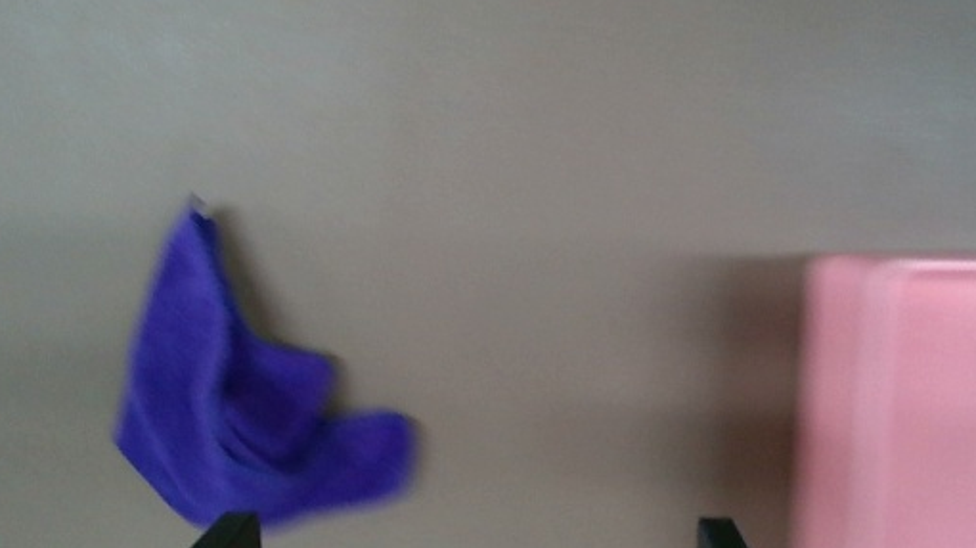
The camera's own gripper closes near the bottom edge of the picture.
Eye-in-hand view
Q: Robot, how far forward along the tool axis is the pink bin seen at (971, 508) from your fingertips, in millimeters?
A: 252 millimeters
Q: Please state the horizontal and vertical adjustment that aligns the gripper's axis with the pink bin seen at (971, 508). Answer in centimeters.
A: Right by 27 centimeters, down by 12 centimeters
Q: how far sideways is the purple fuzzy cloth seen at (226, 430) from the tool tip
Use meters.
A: Left by 0.14 meters
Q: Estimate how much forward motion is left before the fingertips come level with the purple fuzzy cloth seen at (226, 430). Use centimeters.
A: 20 centimeters
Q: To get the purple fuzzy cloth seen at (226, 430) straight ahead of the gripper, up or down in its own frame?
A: Down
